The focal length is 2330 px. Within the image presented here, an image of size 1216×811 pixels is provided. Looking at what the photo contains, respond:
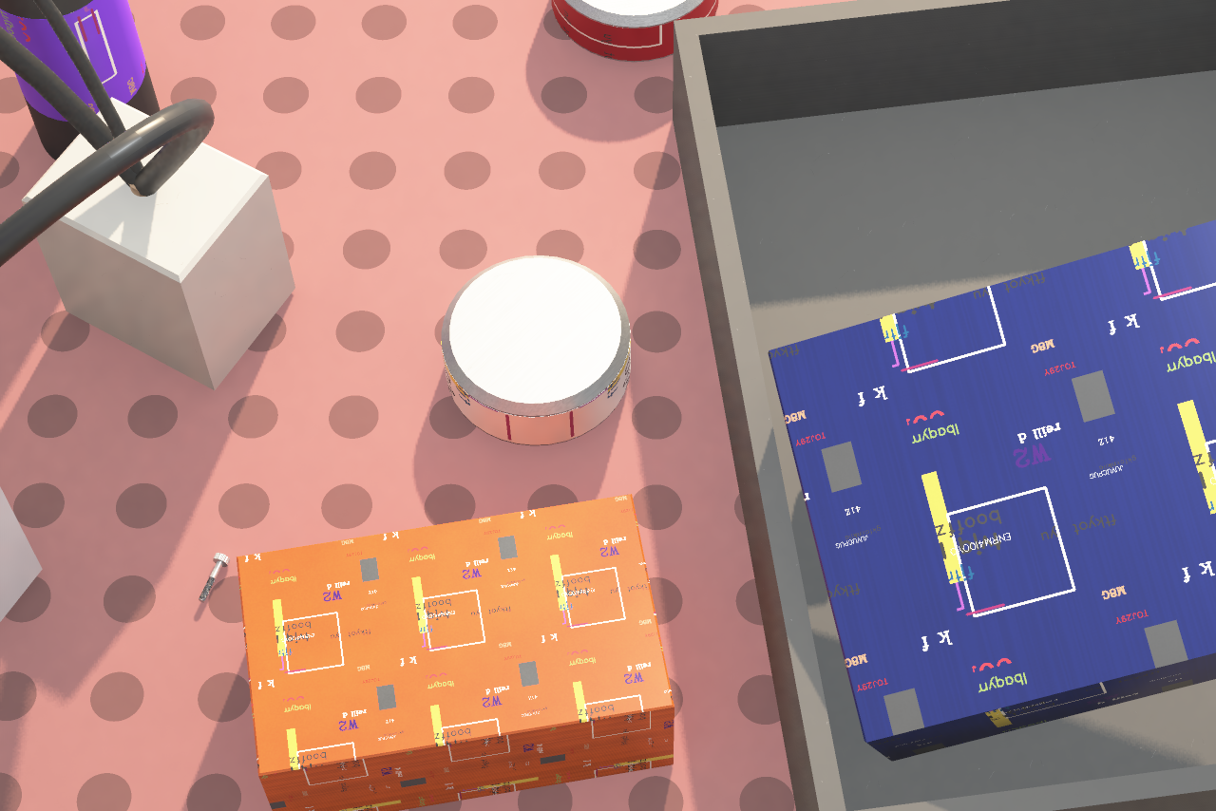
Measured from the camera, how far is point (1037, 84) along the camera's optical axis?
45.01 inches

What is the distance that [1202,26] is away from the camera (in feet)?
3.673

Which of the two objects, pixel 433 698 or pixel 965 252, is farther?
pixel 965 252

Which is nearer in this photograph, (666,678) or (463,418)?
(666,678)

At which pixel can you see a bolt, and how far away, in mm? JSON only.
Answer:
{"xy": [219, 563], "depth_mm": 1022}

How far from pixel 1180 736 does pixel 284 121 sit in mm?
516

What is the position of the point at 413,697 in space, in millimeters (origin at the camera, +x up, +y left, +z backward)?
(-116, 77, -925)

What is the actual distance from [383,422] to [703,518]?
0.503 feet

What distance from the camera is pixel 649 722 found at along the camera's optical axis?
36.67 inches

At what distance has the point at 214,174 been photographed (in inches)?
40.08

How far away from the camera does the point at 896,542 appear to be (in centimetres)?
91.0

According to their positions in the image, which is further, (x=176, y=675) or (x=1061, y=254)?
(x=1061, y=254)

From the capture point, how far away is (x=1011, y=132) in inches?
44.67

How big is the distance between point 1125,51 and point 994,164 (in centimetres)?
8.5

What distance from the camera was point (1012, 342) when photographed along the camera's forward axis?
3.013ft

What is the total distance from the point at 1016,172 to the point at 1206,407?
259 millimetres

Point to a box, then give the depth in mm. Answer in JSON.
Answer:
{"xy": [455, 660], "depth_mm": 933}

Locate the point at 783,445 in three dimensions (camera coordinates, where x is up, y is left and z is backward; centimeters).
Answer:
(-1.8, -7.9, -104.9)

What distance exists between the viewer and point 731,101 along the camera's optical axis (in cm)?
112.3
